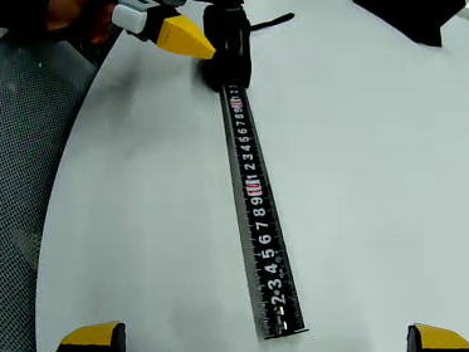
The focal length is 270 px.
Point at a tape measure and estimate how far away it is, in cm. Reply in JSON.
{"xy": [273, 292], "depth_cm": 15.6}
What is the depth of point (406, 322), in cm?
14.9
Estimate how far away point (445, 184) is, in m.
0.202
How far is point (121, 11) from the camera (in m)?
0.155
